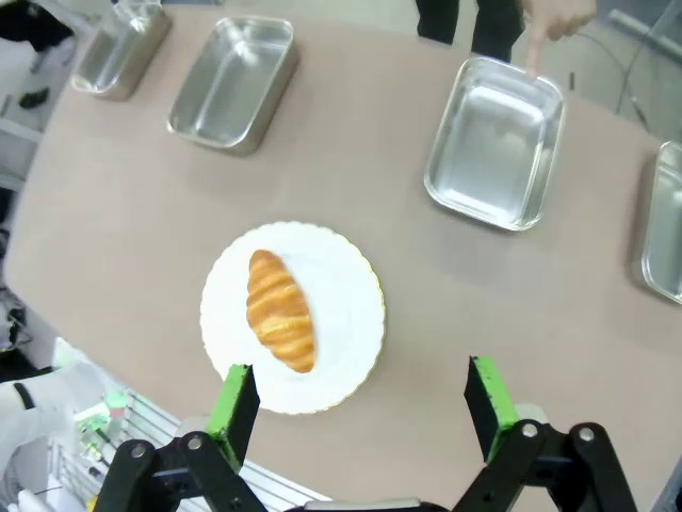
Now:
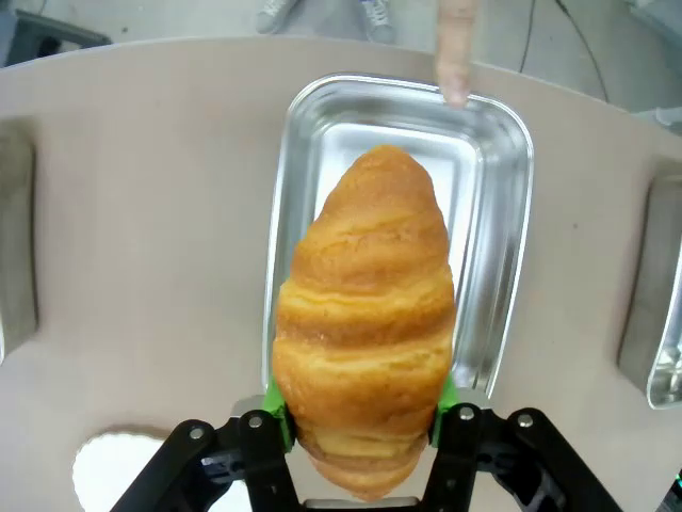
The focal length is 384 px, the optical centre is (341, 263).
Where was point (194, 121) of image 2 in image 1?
[405, 70]
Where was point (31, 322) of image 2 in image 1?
[256, 141]
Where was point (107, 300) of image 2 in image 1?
[321, 142]
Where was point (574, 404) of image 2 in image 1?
[593, 291]
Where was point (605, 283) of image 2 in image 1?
[612, 210]
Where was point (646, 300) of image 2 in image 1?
[637, 220]
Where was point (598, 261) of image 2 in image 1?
[606, 195]
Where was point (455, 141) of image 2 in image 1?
[530, 106]
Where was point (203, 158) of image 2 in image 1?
[405, 87]
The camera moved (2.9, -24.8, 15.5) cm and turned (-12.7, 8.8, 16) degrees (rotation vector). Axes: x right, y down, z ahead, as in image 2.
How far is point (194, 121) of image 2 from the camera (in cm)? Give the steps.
Match in image 1: (405, 70)
Lens distortion: too large to triangulate
Depth ≈ 22.5 cm
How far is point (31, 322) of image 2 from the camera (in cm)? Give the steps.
Match in image 1: (256, 141)
Lens distortion: too large to triangulate
Depth ≈ 23.6 cm
